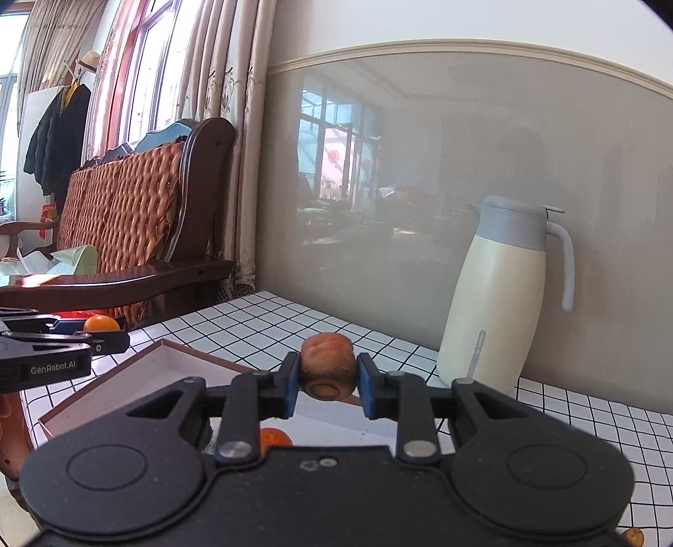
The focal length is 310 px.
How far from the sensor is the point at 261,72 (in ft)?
1.99

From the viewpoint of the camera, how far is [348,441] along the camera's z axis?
0.30 metres

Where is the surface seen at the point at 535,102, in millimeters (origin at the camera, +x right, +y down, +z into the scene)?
(337, -300, 364)

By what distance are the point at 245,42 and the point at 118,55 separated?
1.54 m

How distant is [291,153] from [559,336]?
651mm

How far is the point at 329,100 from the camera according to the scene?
57.7 cm

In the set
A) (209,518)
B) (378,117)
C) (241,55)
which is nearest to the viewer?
(209,518)

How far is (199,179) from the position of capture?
2.061 feet

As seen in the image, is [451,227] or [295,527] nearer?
[295,527]

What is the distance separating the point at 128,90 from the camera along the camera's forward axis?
1404mm

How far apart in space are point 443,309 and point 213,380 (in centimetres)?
39.2

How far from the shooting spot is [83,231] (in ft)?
3.35

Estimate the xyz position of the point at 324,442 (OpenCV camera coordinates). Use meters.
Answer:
(-0.005, 0.163, 0.299)

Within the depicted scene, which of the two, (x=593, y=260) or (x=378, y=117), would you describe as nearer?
(x=593, y=260)

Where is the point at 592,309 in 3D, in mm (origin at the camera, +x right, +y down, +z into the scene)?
(429, 39, 376)

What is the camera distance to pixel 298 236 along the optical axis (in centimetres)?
68.9

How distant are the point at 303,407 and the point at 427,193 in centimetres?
39.9

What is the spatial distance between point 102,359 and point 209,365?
190mm

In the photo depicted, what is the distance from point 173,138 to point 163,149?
7.3 cm

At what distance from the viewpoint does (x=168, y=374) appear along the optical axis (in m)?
0.37

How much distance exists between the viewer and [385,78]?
0.50 m

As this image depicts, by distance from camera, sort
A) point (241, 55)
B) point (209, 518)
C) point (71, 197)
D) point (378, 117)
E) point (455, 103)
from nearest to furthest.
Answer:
point (209, 518)
point (455, 103)
point (378, 117)
point (241, 55)
point (71, 197)

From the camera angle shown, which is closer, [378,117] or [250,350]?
[250,350]
